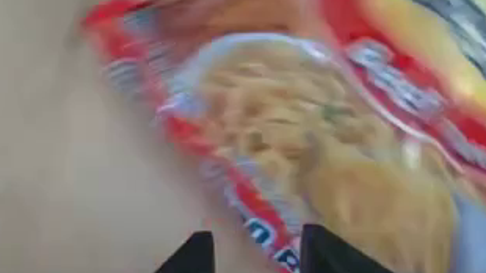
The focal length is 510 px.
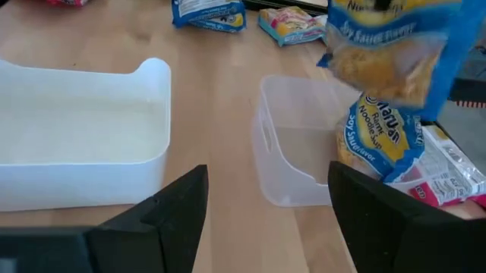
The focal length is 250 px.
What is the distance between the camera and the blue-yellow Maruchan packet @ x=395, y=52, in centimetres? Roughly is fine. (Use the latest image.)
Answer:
20 cm
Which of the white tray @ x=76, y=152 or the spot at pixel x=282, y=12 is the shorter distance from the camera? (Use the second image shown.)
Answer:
The white tray @ x=76, y=152
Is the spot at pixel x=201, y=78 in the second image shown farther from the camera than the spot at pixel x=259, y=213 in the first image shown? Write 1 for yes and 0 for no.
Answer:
1
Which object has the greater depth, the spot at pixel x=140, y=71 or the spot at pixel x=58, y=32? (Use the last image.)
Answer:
The spot at pixel x=58, y=32
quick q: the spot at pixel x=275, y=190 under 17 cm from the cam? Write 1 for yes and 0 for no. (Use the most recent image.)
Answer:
0
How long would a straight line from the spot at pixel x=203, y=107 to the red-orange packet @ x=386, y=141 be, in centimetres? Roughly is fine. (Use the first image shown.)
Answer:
5 cm
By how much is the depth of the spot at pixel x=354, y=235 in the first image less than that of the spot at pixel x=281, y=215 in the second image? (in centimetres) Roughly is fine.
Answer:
14 cm
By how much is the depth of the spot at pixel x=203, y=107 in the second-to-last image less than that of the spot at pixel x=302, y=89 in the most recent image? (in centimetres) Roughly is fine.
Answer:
30 cm
